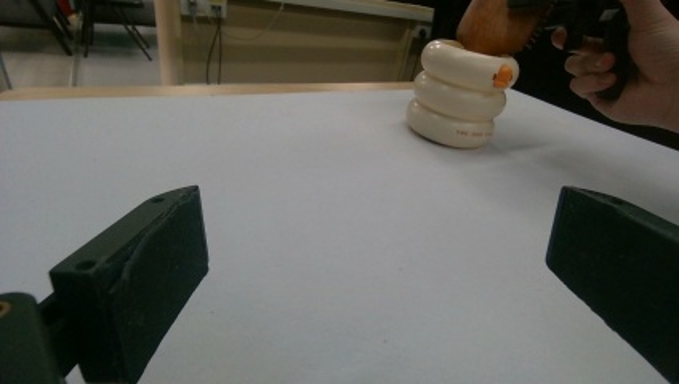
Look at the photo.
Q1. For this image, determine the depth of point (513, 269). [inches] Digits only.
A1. 9.0

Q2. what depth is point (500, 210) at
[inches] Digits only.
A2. 11.5

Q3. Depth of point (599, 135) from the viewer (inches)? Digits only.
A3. 20.6

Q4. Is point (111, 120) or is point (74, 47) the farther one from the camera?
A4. point (74, 47)

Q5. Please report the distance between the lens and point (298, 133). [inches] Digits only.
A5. 14.0

